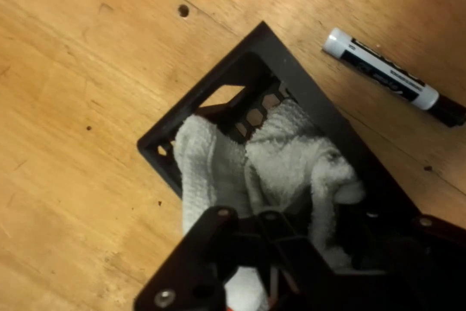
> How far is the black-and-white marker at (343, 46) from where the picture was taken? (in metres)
About 0.230 metres from the camera.
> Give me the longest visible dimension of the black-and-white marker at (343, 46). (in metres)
That's around 0.119 metres.
